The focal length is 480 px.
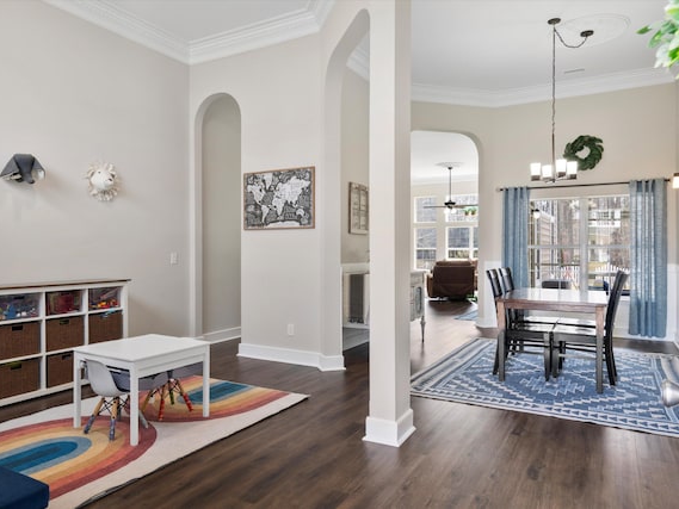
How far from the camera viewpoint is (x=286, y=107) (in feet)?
16.1

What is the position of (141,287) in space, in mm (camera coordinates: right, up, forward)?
(-2039, -344, 4921)

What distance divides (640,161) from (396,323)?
16.4ft

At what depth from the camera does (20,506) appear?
151 centimetres

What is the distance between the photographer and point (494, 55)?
18.4 feet

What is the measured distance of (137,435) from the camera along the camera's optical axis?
2834 millimetres

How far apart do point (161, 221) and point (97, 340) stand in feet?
4.98

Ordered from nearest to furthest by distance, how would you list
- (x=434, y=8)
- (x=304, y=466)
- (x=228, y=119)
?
(x=304, y=466) < (x=434, y=8) < (x=228, y=119)

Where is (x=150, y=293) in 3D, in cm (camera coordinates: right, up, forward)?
(-198, -41, 503)

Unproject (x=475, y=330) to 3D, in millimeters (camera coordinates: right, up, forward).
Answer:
(1930, -1085, 6821)

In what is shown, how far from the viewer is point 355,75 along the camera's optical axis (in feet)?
17.9

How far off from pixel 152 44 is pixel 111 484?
4.30 meters

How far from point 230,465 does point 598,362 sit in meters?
2.99

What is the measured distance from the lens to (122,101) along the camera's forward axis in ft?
15.4

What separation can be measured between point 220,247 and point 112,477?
3844 mm

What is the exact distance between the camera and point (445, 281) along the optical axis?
423 inches

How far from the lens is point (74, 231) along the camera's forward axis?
4278 mm

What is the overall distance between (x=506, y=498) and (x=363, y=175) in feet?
13.2

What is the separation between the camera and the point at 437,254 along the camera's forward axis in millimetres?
13972

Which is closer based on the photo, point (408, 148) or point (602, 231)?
point (408, 148)

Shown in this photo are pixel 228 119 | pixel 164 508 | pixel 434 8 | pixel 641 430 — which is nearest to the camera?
pixel 164 508

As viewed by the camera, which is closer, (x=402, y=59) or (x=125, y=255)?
(x=402, y=59)
